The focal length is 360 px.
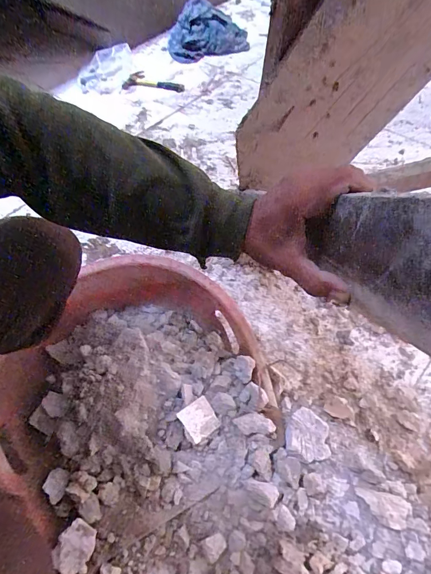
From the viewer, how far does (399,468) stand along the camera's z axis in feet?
1.836

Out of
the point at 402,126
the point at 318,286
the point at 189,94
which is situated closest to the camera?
the point at 318,286

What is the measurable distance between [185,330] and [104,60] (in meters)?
1.179

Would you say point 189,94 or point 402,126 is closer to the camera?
point 402,126

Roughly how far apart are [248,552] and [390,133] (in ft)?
3.484

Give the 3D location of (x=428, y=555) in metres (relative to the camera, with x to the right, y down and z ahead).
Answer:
(0.293, 0.370, 0.498)

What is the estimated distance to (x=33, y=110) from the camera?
31.9 cm

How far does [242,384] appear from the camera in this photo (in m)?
0.614

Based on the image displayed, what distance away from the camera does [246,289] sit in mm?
776

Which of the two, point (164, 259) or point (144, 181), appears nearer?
point (144, 181)

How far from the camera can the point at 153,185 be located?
336 mm

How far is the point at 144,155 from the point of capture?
0.336 meters

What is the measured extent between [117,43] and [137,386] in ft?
4.232

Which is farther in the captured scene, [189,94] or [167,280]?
[189,94]

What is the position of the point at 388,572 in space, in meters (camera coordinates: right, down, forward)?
(0.231, 0.380, 0.481)

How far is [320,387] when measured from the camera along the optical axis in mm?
648

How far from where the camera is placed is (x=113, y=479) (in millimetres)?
560

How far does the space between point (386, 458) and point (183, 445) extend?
32.0cm

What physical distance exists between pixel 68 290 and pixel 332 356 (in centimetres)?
47.3

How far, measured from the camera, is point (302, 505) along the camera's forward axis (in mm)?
530

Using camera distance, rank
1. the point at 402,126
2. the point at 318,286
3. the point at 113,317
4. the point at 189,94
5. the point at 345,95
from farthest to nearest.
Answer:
the point at 189,94
the point at 402,126
the point at 113,317
the point at 345,95
the point at 318,286

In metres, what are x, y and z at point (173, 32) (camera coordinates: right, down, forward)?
(-0.160, -0.977, 1.390)

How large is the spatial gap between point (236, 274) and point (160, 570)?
53.2cm
